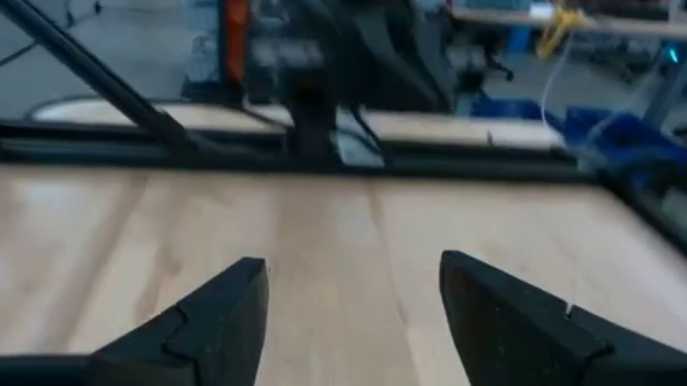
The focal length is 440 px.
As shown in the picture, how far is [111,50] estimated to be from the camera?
9.851 feet

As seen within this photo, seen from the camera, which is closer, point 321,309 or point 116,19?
point 321,309

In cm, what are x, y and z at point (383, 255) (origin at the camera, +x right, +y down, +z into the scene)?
(3.5, 5.6, 39.4)

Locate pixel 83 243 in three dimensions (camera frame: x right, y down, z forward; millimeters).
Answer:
(-222, 43, 356)

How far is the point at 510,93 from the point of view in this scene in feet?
9.66

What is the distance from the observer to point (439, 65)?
0.856 feet

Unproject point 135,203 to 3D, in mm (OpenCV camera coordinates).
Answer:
(-203, 10, 412)

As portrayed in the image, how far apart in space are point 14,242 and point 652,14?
2.74m

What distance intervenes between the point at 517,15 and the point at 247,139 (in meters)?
1.82

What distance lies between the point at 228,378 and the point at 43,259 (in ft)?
1.14

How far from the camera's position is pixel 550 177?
0.54 meters

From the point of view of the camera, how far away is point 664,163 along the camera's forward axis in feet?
1.77

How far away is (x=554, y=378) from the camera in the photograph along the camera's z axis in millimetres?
67

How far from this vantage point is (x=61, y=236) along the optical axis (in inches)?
14.18

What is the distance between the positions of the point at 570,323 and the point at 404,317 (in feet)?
0.91

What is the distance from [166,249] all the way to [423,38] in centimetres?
26.3

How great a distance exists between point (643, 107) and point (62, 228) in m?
3.16

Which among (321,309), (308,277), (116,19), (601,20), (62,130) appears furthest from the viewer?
(116,19)

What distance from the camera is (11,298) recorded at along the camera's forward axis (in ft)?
0.98

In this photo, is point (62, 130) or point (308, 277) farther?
point (62, 130)

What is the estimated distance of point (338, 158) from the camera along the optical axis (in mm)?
486

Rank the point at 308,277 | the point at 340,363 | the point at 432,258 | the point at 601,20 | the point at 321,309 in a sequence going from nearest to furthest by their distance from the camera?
1. the point at 340,363
2. the point at 321,309
3. the point at 308,277
4. the point at 432,258
5. the point at 601,20

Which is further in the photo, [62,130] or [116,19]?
[116,19]
